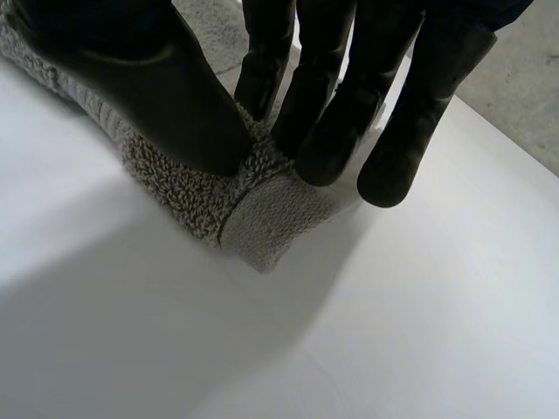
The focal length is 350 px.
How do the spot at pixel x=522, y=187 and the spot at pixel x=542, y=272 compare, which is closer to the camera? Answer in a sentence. Pretty sure it's the spot at pixel x=542, y=272.
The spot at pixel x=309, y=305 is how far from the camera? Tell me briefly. Looks like 23.7 centimetres.
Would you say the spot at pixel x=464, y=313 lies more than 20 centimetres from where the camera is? Yes.
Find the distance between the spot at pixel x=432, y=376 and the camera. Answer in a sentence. It's 24.9 centimetres away.
